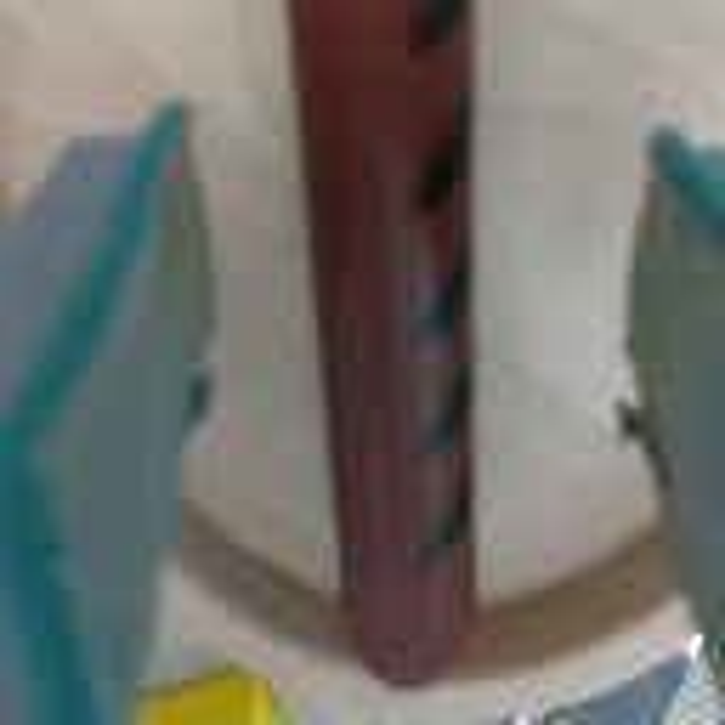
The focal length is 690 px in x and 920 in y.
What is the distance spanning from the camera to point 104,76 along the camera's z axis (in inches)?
3.37

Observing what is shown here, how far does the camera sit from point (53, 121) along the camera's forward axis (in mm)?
87

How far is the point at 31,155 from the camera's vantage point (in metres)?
0.088

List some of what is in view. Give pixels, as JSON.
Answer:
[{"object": "sausage", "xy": [393, 342]}, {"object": "plate", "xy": [569, 484]}]
